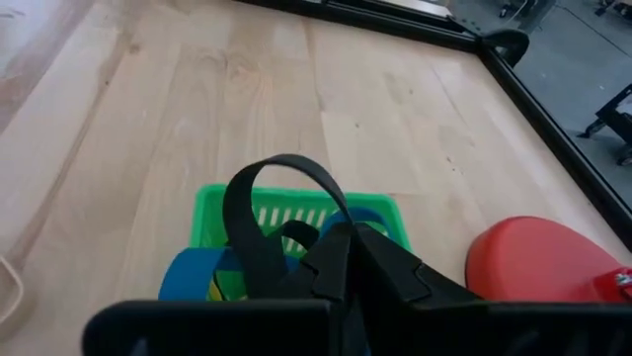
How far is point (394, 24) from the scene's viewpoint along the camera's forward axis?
47.7 cm

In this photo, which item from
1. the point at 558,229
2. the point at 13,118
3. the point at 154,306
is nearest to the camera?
the point at 154,306

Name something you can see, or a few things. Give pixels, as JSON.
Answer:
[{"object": "black rubber band", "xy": [259, 198]}]

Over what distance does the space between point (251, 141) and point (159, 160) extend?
72mm

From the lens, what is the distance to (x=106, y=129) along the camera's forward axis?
23.8cm

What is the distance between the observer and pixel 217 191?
164mm

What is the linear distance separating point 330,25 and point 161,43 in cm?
23.2

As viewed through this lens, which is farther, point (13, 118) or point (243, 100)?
point (243, 100)

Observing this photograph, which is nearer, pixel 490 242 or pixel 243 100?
pixel 490 242

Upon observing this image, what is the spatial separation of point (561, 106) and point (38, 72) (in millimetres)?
3159

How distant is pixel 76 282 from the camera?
0.561ft

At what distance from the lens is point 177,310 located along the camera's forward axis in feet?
0.111

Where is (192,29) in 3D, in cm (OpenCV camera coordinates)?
(-13.9, -16.6, 35.1)

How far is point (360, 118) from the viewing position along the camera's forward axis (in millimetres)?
332

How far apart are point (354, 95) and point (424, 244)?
18.3 cm

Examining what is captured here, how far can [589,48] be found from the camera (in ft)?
12.143

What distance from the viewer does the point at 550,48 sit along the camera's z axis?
131.40 inches

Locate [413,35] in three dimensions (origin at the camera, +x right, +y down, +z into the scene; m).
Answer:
(0.148, -0.222, 0.490)
